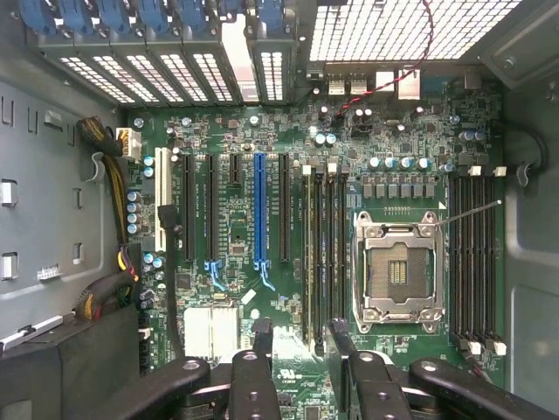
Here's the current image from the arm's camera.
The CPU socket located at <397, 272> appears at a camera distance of 29 cm.
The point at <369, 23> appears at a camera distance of 21 cm.
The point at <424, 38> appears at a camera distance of 23 cm.
